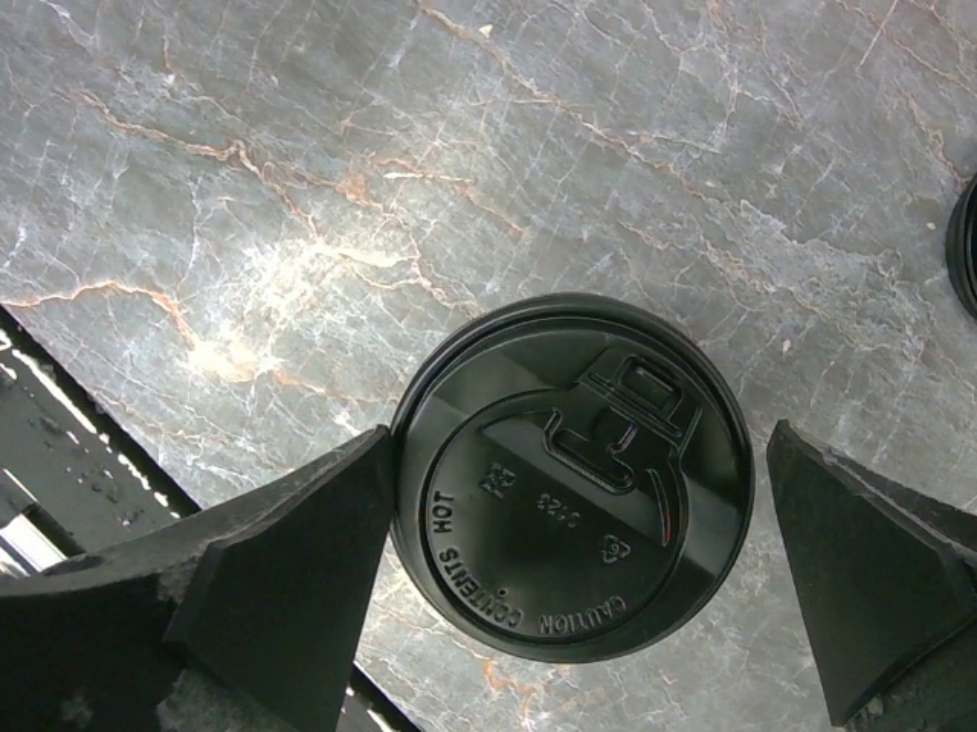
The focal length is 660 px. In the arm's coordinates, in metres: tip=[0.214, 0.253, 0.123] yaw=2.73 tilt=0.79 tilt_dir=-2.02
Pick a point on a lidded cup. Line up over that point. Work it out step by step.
Lidded cup: at (571, 473)
Where the gripper would land: (582, 442)
Gap right in the image ≈ -0.003 m
Gap up in the image ≈ -0.006 m
Image right, in the arm's axes = (cos(yaw), sin(yaw)) = (cos(2.73), sin(2.73)) = (-0.916, 0.400)
Image up, in the arm's axes = (-sin(yaw), cos(yaw)) = (-0.400, -0.916)
Move = gap right * image right + gap up * image up = -0.003 * (-0.916, 0.400) + (-0.006) * (-0.400, -0.916) = (0.005, 0.004) m
Target = tip + move = (0.214, 0.253) + (0.005, 0.004) = (0.219, 0.257) m
Length of the move = sqrt(0.005^2 + 0.004^2) = 0.006 m
Lined up already (within 0.02 m)? 0.006 < 0.02, so yes
